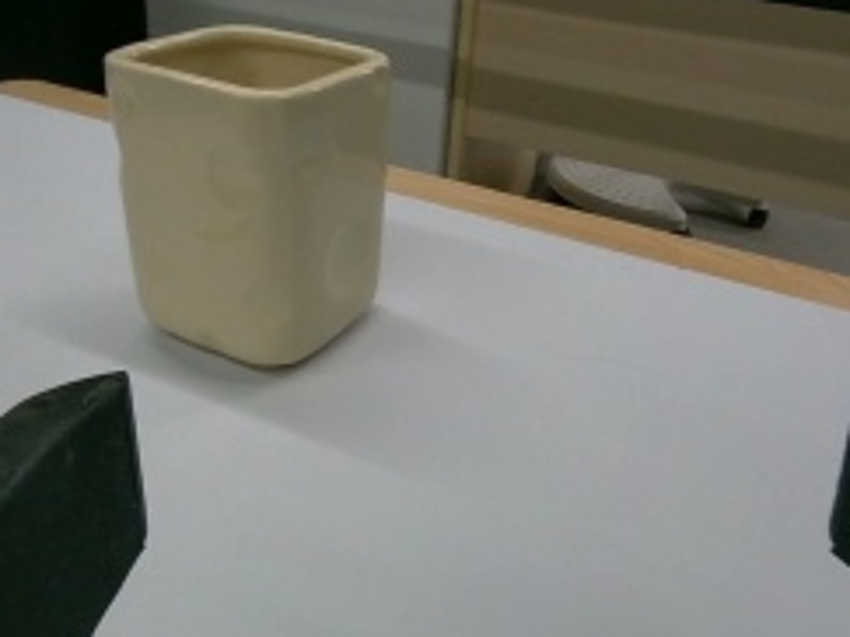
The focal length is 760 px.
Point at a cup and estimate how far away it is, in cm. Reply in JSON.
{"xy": [250, 103], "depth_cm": 23.0}
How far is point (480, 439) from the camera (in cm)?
26.5
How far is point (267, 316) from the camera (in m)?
0.272
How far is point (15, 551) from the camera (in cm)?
6.7
